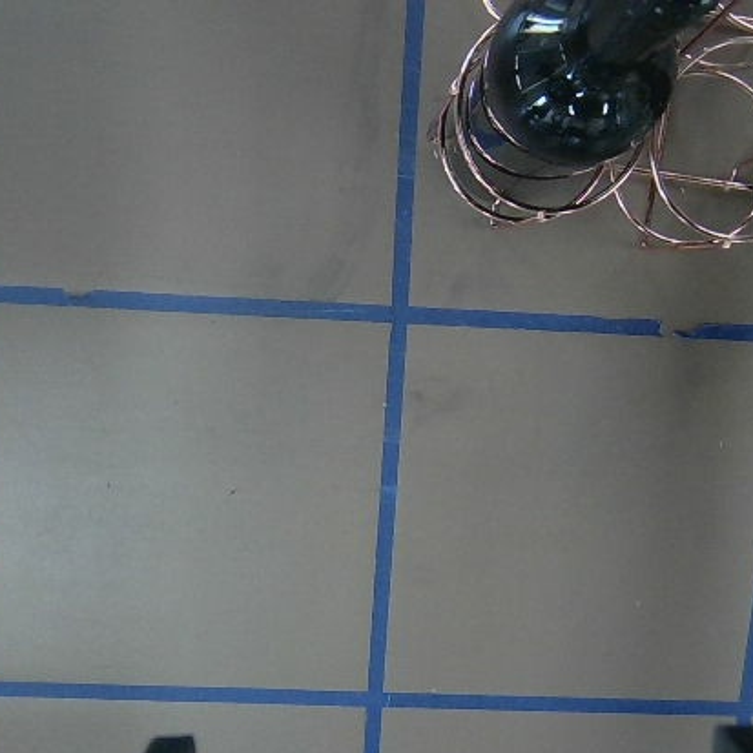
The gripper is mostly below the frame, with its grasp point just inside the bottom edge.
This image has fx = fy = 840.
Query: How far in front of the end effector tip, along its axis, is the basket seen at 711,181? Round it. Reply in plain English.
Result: The along-axis distance from the fingertips to the basket seen at 711,181 works out to 33 centimeters.
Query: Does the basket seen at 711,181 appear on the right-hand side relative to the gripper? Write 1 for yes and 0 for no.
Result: 1
